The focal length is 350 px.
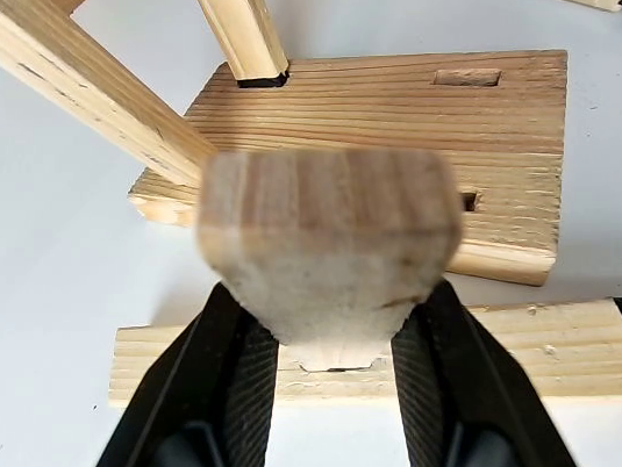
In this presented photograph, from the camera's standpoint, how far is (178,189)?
0.212 meters

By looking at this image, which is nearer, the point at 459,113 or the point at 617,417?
the point at 617,417

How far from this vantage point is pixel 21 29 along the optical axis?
12.3cm

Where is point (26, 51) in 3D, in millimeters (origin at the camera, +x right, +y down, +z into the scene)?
(-101, -65, 130)

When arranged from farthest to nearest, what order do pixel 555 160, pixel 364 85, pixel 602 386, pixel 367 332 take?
pixel 364 85, pixel 555 160, pixel 602 386, pixel 367 332

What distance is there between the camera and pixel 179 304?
0.650 feet

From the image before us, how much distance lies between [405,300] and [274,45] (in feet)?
0.736

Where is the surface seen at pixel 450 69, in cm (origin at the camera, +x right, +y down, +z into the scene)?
(8.2, -9.6, 20.6)

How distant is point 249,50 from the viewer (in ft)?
0.766

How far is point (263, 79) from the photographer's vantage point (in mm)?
244

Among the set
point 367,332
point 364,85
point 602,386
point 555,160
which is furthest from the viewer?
point 364,85

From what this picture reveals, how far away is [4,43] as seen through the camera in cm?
12.6

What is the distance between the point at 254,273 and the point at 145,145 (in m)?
0.145

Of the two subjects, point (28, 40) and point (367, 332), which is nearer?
point (367, 332)

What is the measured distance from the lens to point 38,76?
13.8 cm

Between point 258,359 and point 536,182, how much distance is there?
0.147 metres

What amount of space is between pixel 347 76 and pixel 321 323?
7.81 inches

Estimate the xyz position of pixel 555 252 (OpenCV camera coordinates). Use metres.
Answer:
(0.097, 0.008, 0.136)

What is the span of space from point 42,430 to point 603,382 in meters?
0.250

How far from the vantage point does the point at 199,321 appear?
67mm

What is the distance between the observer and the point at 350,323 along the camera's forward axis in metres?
0.071

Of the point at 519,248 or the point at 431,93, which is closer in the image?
the point at 519,248

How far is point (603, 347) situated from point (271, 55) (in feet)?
0.763
